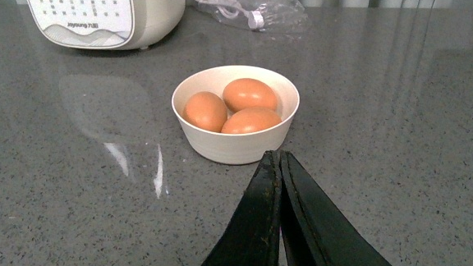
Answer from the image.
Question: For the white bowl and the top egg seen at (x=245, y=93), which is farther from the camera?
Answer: the top egg

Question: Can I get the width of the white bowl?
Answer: 10.9 cm

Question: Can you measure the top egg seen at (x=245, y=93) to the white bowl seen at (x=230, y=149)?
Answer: 7.4 cm

